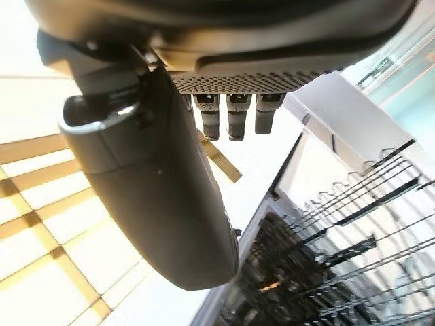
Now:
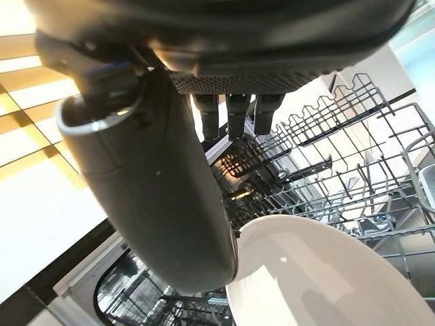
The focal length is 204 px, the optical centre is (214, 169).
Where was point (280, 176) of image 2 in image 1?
[318, 260]
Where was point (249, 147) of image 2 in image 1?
[276, 228]
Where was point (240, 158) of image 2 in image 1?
[267, 241]
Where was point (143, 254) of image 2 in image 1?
on the gripper
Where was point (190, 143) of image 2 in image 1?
on the gripper
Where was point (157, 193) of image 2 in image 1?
on the gripper
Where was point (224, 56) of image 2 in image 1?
on the gripper
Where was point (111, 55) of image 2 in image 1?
on the gripper
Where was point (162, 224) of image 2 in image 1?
on the gripper
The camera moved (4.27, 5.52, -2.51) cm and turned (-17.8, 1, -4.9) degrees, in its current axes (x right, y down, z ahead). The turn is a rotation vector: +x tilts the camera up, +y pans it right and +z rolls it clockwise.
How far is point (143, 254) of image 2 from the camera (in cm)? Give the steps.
Same point in image 1: it moves with the camera, so can't triangulate
Depth ≈ 7.2 cm
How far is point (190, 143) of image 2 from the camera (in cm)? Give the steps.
Same point in image 1: it moves with the camera, so can't triangulate
Depth ≈ 6.3 cm
